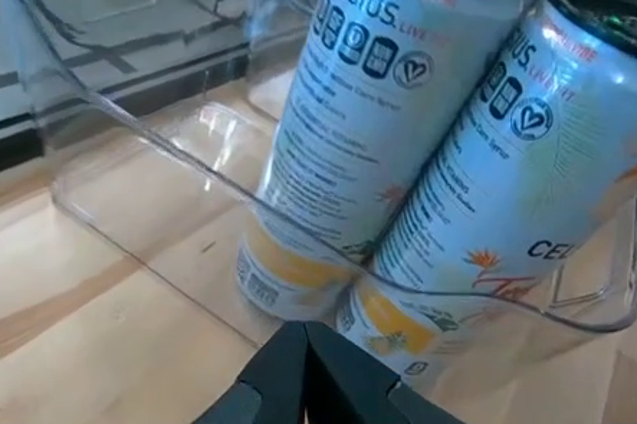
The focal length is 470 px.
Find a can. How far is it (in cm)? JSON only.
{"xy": [594, 105], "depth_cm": 10.9}
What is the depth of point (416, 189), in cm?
15.8
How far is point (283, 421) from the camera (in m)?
0.06
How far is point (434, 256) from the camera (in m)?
0.15
